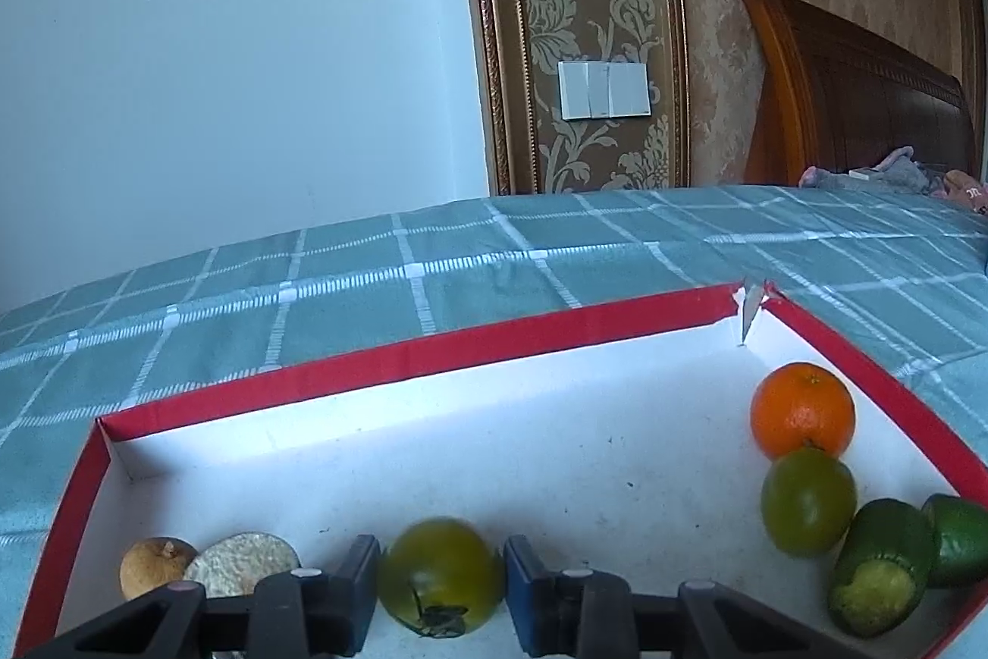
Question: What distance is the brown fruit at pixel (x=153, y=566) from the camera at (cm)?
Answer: 15.2cm

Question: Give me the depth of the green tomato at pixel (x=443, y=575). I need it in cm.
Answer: 13.9cm

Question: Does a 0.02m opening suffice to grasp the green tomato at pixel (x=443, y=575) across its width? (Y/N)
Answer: N

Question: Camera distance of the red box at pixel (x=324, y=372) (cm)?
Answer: 22.9cm

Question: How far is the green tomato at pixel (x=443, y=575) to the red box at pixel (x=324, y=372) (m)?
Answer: 0.117m

